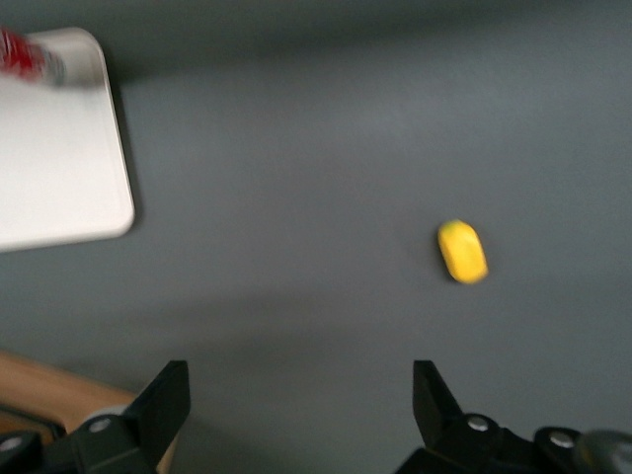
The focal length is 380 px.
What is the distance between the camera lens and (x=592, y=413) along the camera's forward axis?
1.789ft

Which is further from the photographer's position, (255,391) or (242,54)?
(255,391)

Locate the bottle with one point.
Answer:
(22, 54)

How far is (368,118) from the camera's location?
49.8 cm

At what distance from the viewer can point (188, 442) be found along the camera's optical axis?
0.577 meters

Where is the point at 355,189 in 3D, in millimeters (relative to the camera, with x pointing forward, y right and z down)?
(511, 46, -65)

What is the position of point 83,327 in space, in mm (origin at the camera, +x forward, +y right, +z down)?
(556, -349, 132)

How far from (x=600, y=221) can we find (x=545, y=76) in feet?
0.675

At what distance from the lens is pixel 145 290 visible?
0.544 m

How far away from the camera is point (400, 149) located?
501mm

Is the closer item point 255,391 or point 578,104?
point 578,104

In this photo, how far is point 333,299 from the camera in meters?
0.535

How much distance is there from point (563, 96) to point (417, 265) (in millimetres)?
285

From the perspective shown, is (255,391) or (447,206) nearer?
(447,206)

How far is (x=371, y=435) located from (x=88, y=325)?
0.450m

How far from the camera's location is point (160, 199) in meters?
0.524

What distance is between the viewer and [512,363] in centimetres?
53.9

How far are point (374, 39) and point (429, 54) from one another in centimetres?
7.2
